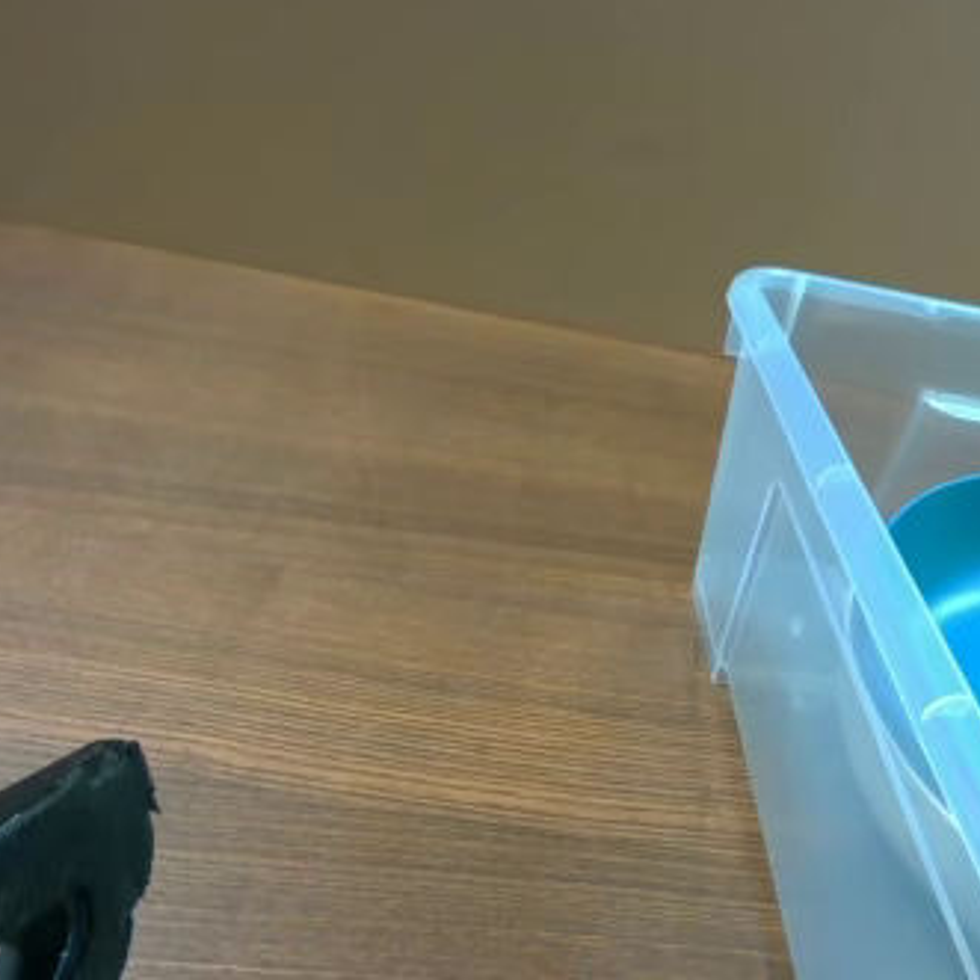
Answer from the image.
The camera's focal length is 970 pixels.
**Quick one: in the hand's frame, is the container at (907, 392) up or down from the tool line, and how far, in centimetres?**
down by 8.1

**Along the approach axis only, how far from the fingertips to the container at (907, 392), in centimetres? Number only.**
29.6

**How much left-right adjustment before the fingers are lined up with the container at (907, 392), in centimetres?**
right by 11.9

